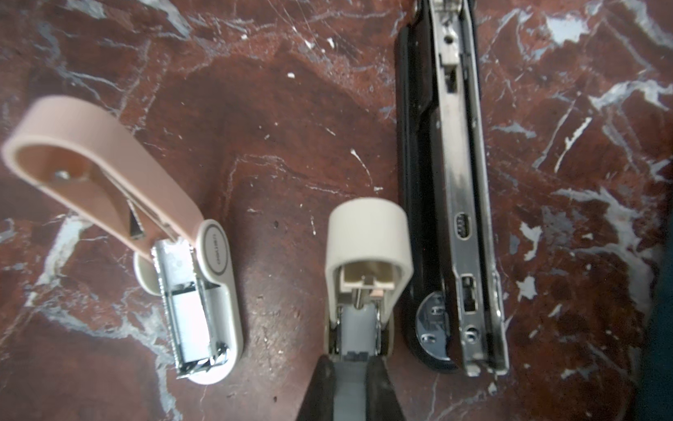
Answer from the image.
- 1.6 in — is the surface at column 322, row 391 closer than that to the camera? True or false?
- false
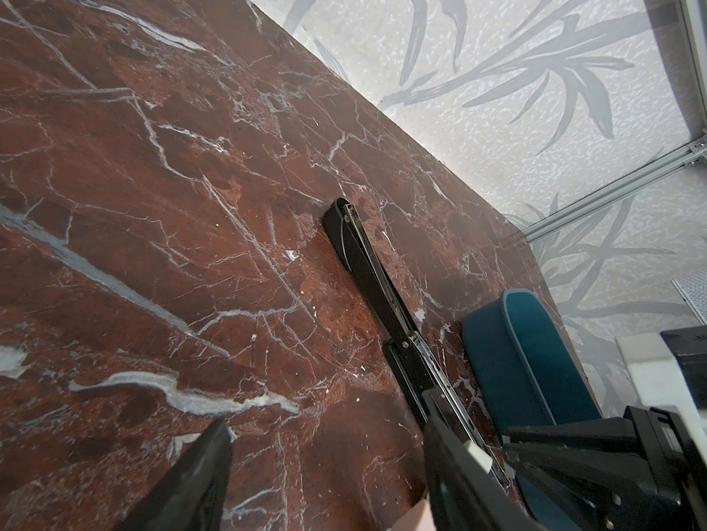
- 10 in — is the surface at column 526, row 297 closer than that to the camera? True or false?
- false
